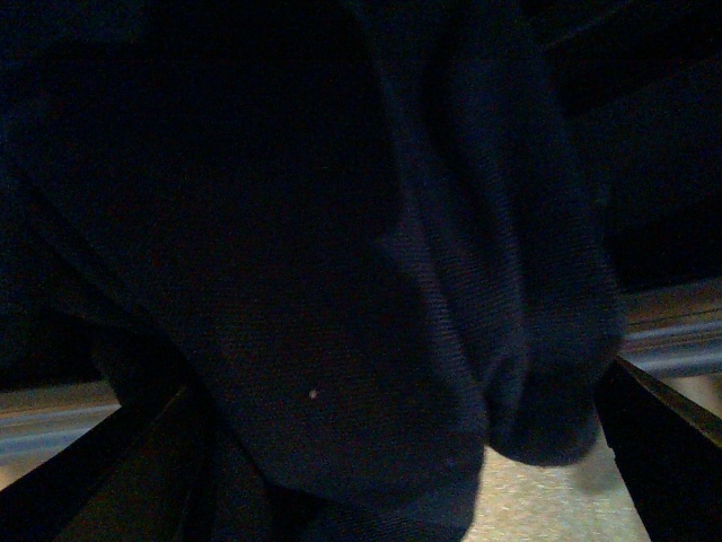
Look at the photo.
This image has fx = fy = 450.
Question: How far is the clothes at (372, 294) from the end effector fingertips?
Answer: 2.8 cm

